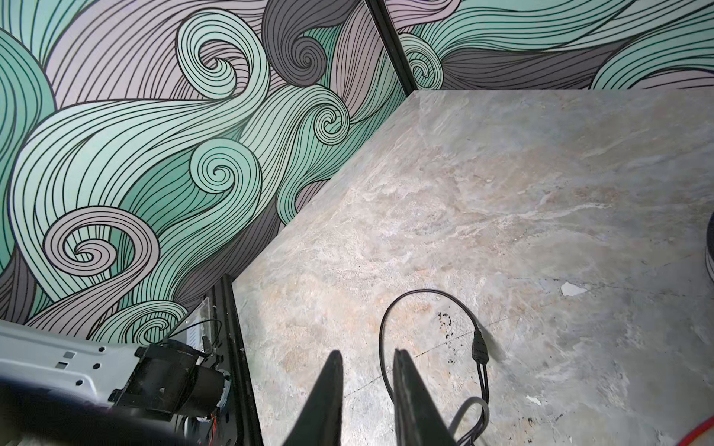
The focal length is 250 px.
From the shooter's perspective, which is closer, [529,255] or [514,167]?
[529,255]

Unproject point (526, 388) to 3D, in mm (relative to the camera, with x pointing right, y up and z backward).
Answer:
(153, -154, -243)

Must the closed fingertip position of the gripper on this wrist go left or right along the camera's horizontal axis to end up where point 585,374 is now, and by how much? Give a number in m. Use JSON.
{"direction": "right", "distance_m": 0.198}

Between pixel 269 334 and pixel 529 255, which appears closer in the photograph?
pixel 529 255

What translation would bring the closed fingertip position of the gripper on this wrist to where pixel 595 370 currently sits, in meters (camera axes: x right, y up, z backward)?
(0.206, -0.077, -0.131)

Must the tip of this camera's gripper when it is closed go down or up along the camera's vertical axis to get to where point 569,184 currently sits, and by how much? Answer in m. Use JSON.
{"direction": "up", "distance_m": 0.095}

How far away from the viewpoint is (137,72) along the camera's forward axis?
470 mm

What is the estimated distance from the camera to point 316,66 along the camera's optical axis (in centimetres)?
62.5

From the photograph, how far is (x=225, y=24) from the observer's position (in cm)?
51.1

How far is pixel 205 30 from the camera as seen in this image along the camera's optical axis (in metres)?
0.498

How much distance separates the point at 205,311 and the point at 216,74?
1.694 feet

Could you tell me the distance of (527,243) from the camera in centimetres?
32.1

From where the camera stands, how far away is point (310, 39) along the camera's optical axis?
598 mm

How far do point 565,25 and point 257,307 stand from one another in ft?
2.390

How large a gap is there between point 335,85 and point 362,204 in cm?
33.3

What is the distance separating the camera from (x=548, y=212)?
1.083 ft

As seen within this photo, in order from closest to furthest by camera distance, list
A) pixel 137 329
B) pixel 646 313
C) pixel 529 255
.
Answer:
pixel 646 313, pixel 529 255, pixel 137 329

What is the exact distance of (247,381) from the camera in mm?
428

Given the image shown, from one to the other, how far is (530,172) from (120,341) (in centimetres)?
94.9

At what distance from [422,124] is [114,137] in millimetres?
638

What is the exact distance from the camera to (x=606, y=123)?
359 millimetres

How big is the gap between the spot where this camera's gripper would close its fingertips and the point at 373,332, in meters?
0.284

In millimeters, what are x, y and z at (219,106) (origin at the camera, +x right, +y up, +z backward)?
(-326, 234, -553)

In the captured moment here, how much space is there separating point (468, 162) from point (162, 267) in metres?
0.722

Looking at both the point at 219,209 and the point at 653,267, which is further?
the point at 219,209

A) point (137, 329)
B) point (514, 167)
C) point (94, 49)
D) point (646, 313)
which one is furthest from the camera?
point (137, 329)

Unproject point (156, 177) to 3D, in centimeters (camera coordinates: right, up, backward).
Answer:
(-45.4, 8.4, -53.9)
